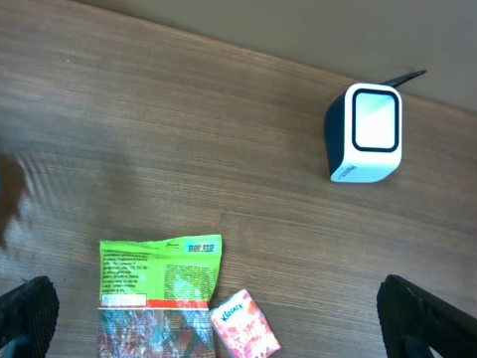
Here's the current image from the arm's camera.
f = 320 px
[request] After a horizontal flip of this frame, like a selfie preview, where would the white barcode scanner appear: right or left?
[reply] left
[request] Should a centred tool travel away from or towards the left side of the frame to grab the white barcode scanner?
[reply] away from
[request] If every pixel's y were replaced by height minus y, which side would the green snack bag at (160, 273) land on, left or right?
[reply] left
